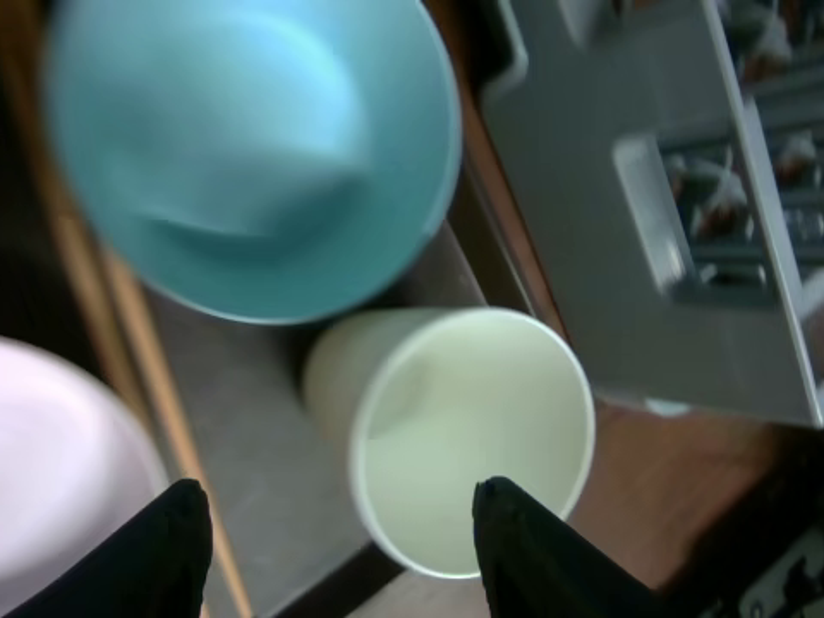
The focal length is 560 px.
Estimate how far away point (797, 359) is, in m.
0.17
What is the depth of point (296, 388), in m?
0.22
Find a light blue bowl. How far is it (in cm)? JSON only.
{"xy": [254, 114], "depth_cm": 20.2}
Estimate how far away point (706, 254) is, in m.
0.19
